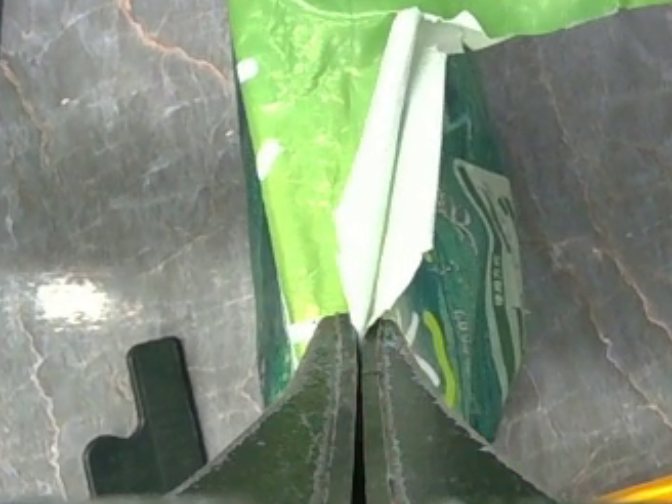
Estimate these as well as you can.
1. Tell me how much more distant the surface at (150,193) is than the surface at (332,33). (Unit: inches) Roughly is fine. Leave out the unit.
9
2. Tell me how much more distant the surface at (302,296) is than the surface at (406,408). (Unit: inches) Roughly is fine. Leave out the unit.
2
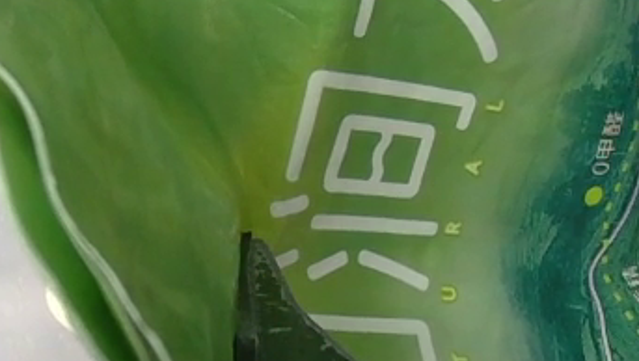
3. Tell me how much more distant the surface at (608,118) is than the surface at (159,216). (Unit: inches) Roughly is fine. Leave out the unit.
3
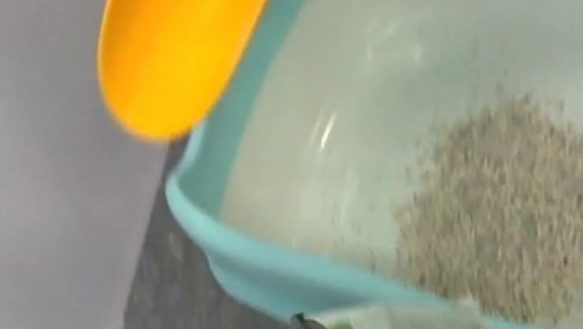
4. Tell me how much more distant the surface at (126,295) is than the surface at (255,12). (Unit: inches) Roughly is fine. Leave out the unit.
19
